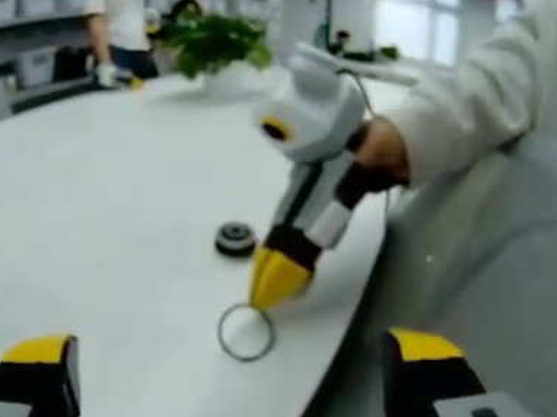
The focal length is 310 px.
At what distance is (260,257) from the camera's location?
24.6cm

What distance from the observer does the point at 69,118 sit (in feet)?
2.342

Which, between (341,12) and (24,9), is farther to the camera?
(341,12)

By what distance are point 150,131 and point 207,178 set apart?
27.5 cm

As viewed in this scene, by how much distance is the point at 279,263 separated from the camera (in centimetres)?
21.6

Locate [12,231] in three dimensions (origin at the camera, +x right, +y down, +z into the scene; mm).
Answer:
(-332, 35, 286)

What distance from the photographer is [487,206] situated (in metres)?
0.227

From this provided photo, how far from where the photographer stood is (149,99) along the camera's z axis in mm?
917

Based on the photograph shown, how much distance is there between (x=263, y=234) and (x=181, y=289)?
0.119m

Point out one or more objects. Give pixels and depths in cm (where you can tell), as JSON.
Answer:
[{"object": "wheel", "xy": [235, 239], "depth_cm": 30.7}, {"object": "ring", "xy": [245, 333]}]

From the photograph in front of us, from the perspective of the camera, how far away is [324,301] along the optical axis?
0.273 m

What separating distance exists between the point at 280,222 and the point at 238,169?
0.257 meters

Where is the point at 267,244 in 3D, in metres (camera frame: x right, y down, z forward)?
(-0.008, 0.029, 0.248)

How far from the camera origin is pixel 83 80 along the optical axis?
1869 millimetres

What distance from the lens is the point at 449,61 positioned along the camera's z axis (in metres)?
4.040

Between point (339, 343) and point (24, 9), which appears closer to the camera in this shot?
point (339, 343)

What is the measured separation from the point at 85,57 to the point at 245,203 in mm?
2396

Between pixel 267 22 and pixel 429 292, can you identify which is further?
pixel 267 22
